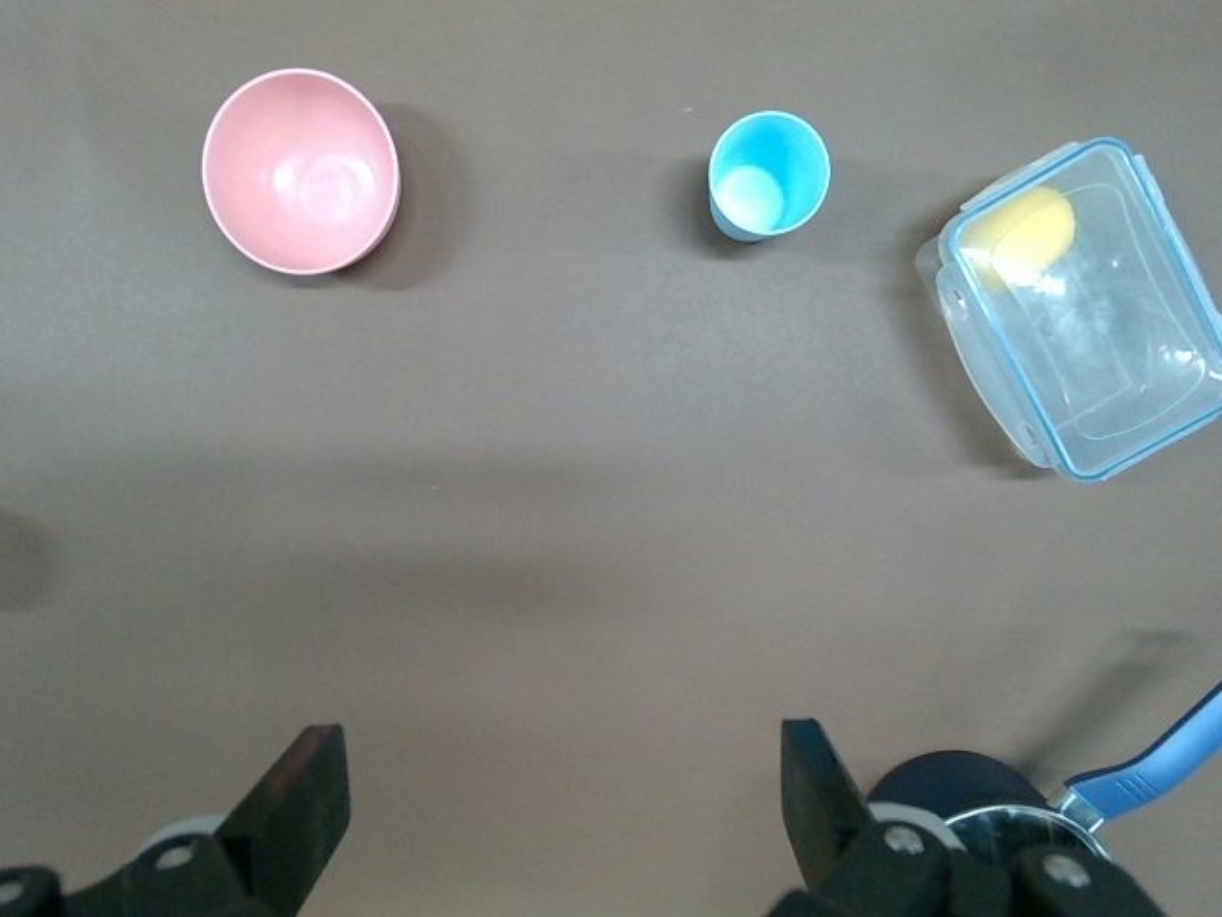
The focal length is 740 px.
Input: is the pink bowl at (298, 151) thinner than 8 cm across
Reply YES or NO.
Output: NO
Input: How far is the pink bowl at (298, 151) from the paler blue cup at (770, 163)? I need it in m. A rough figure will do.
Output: About 0.34 m, straight-line.
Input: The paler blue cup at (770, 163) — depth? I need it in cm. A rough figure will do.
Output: Its depth is about 53 cm.
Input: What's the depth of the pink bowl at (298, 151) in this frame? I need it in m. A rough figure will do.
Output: Depth: 0.53 m.
